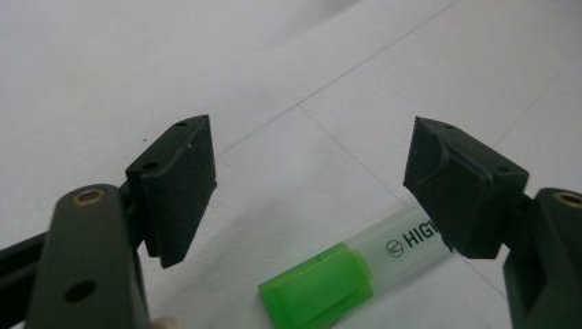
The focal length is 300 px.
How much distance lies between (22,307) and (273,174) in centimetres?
10.7

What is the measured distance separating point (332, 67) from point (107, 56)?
0.142m

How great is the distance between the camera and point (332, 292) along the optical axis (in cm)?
11.7

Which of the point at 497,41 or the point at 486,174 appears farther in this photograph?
the point at 497,41

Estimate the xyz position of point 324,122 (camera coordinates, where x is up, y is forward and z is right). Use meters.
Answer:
(0.024, 0.172, 0.019)

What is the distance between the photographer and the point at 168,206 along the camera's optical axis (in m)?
0.078

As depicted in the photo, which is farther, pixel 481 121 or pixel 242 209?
pixel 481 121

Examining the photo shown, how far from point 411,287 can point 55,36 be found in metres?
0.254

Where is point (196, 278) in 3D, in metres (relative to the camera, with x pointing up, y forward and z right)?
(-0.050, 0.129, -0.041)

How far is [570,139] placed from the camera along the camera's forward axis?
17.5 centimetres

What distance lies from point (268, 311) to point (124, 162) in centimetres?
10.4

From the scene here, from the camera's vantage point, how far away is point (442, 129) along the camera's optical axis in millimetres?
96

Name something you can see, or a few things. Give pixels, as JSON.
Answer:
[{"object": "clear barrel", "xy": [397, 248]}]

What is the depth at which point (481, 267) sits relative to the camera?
5.41 inches

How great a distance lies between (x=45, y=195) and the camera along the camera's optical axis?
0.142 meters

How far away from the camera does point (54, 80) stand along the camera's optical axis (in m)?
0.174

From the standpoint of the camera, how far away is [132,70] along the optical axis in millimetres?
181

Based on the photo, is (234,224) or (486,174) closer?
(486,174)
